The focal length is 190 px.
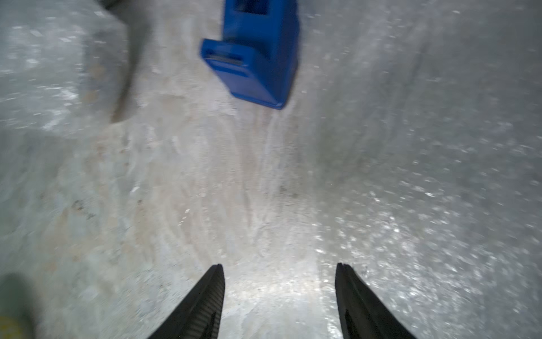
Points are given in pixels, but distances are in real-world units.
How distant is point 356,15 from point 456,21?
3.08 inches

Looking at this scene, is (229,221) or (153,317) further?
(153,317)

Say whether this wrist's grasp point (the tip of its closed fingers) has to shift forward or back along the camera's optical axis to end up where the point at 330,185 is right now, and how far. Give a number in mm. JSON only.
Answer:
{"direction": "forward", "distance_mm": 77}

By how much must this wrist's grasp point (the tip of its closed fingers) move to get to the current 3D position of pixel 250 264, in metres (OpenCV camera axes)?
(-0.024, 0.038, 0.094)

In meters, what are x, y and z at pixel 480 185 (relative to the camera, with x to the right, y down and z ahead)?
(0.158, 0.012, 0.145)

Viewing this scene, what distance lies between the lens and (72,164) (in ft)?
0.85

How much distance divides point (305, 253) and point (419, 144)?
13.1cm

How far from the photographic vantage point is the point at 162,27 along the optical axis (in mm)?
231

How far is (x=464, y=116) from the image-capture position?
0.15 metres

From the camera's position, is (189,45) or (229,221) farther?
(189,45)

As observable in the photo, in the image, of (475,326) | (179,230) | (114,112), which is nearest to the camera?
(475,326)

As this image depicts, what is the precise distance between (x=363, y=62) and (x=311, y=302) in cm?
20.6

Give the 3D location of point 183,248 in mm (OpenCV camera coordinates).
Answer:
(-101, 83, 210)

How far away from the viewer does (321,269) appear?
0.564 ft

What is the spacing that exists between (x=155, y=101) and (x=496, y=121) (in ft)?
1.07

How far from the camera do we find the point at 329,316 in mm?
168

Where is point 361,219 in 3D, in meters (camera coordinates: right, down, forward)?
(0.076, 0.042, 0.165)

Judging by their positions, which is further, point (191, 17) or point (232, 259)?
point (191, 17)

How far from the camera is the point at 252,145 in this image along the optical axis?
193 millimetres

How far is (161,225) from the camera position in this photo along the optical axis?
21.9 centimetres

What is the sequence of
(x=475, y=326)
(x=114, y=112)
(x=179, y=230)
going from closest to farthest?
(x=475, y=326)
(x=179, y=230)
(x=114, y=112)

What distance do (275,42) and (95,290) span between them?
1.125ft

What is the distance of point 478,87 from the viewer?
0.15 meters

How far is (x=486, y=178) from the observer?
0.473ft

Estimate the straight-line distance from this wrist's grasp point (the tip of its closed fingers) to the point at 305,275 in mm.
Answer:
95

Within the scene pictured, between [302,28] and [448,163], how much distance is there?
16.8 cm

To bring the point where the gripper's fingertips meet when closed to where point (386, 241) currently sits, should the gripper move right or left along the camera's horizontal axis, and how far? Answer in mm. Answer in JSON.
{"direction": "right", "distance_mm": 93}
